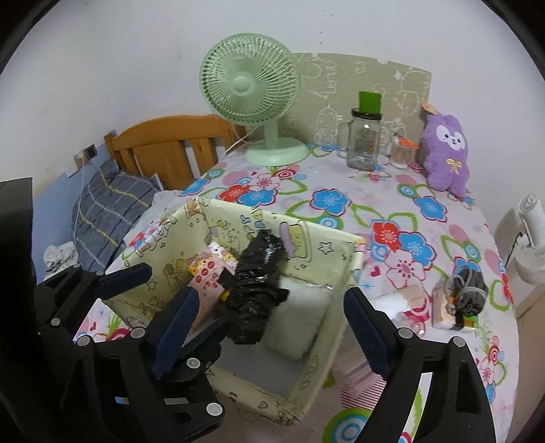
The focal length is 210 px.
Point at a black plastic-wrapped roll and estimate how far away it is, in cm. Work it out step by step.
Position in the image: (255, 286)
Opposite edges: (233, 274), (279, 304)
Size in the image = sqrt((279 - 233)**2 + (304 - 274)**2) = 55 px
Real size ~ 5.2 cm
Distance from the camera = focal length * real size / size in the image = 210 * 5.2 / 55 = 19.9 cm
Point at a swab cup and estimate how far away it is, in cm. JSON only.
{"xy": [400, 153], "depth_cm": 42.8}
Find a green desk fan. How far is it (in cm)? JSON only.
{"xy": [252, 92], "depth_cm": 33.7}
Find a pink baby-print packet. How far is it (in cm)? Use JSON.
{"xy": [208, 283], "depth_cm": 21.3}
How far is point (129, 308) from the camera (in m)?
0.139
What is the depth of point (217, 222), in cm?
23.7
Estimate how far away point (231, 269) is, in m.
0.223
